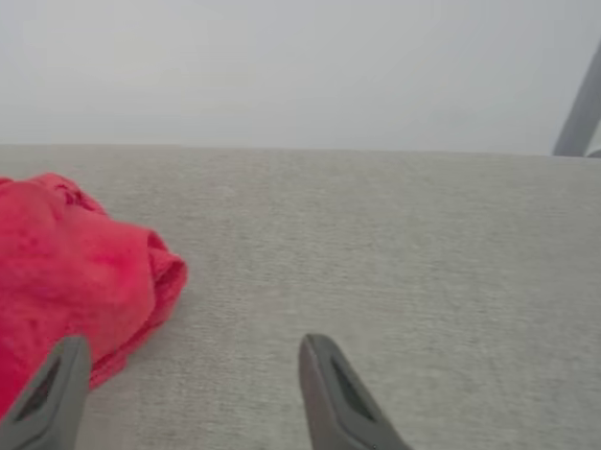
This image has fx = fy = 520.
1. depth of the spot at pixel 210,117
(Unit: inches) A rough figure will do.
22in
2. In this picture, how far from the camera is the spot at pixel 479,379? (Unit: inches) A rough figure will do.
9in
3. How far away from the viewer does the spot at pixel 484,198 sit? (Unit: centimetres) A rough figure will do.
35cm
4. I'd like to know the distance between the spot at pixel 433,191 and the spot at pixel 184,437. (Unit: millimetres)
234mm
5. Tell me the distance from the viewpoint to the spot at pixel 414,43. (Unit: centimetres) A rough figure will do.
54cm
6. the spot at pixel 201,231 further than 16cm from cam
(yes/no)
yes
